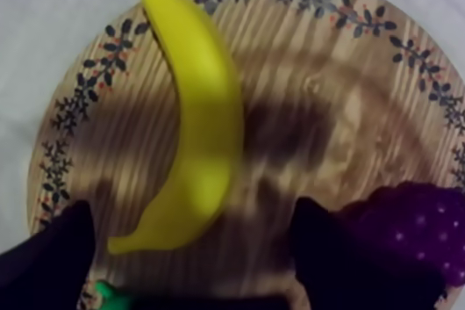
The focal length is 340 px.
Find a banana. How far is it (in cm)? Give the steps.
Position in the image: (184, 208)
Opposite edges: (168, 248), (201, 10)
Apparent size = sqrt((201 - 168)^2 + (248 - 10)^2) = 240 px
Actual size: about 13.3 cm
Depth = focal length * actual size / apparent size = 340 * 13.3 / 240 = 18.8 cm
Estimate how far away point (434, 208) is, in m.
0.15
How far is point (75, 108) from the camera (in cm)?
20.1
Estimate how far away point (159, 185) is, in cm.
20.6
